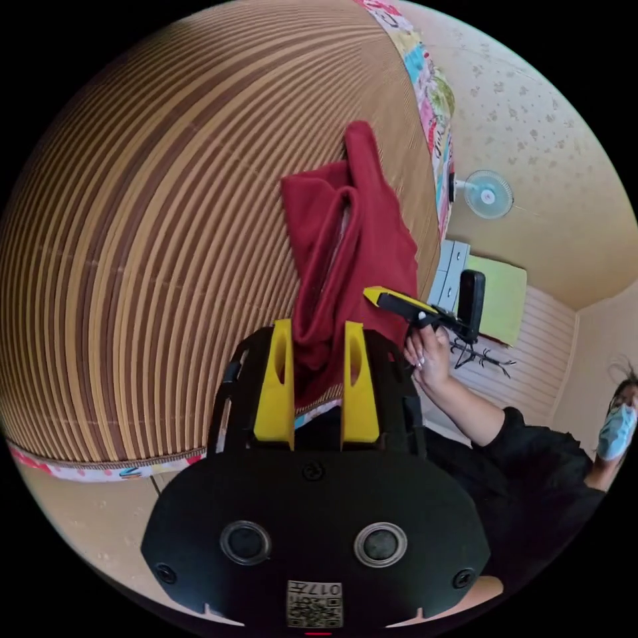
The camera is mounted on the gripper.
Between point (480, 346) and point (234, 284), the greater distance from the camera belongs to point (480, 346).
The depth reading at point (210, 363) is fifteen centimetres.
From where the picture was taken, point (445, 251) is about one hundred ninety-two centimetres away.
